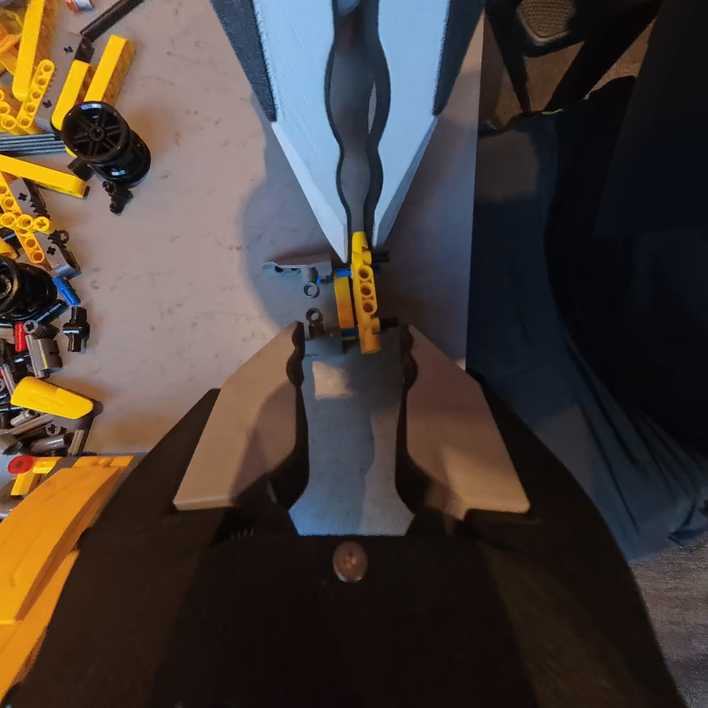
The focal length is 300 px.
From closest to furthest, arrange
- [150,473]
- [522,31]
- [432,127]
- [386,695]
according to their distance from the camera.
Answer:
1. [386,695]
2. [150,473]
3. [432,127]
4. [522,31]

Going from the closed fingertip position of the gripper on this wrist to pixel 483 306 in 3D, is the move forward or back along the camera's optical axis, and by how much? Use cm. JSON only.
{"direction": "forward", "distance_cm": 14.2}

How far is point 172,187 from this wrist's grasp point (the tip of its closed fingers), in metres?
0.130

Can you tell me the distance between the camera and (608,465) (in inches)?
11.17

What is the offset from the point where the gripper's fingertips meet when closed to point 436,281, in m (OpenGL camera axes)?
(0.049, 0.027, -0.022)

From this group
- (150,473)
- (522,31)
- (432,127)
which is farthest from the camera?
(522,31)

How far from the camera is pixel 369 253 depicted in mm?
141

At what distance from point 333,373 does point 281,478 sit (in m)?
0.102

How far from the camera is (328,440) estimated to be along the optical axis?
16.7 centimetres

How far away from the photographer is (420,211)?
17.5 centimetres

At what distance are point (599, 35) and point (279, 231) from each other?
419 millimetres

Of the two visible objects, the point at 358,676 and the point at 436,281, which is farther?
the point at 436,281

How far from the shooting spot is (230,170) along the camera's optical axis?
0.558 feet

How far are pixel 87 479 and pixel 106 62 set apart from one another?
215 millimetres

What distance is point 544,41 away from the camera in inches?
9.17

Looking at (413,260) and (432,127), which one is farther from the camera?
(413,260)

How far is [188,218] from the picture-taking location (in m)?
0.167

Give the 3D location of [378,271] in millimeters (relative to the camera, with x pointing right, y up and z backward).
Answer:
(13, 45, -161)

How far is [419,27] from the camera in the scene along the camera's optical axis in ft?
0.326

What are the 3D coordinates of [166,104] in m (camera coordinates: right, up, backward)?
(-0.107, 0.143, -0.169)

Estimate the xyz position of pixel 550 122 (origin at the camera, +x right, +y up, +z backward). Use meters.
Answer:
(0.193, 0.227, -0.292)

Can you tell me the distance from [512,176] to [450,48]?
23.0 centimetres

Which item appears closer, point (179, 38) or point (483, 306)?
point (179, 38)

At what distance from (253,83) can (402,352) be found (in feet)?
0.365

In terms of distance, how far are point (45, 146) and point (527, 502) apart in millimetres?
268

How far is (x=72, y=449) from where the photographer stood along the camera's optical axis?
15.4 cm

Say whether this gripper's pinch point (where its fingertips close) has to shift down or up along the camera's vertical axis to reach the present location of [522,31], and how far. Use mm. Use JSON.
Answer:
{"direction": "up", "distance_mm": 241}
